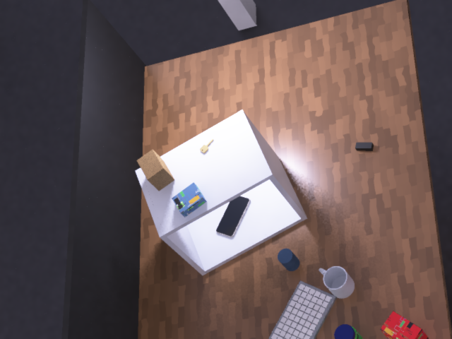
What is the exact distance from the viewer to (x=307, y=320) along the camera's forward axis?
308.2 centimetres

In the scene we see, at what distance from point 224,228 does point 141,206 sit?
35.0 cm

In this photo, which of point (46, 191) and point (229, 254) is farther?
point (46, 191)

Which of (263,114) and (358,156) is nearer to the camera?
(358,156)

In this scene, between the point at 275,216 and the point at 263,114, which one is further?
the point at 263,114

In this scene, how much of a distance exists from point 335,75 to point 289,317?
0.849m

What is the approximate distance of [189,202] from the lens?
119.70 inches

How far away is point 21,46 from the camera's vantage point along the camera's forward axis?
5.304 meters

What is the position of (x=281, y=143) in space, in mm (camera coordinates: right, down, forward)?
(182, -87, 3423)

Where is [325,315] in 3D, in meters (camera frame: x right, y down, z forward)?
(0.293, 0.430, 3.068)

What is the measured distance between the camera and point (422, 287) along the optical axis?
3.003 m

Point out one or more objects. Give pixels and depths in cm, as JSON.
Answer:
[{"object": "box", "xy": [188, 200], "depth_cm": 304.5}, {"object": "cylinder", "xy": [288, 259], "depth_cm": 314.0}]

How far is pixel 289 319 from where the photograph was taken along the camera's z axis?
310.8 cm

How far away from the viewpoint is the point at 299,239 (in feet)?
10.604

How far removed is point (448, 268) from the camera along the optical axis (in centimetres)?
386.0

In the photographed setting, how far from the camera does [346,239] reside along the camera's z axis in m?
3.169

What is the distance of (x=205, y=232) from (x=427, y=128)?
1237 mm

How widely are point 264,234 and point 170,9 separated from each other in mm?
2029
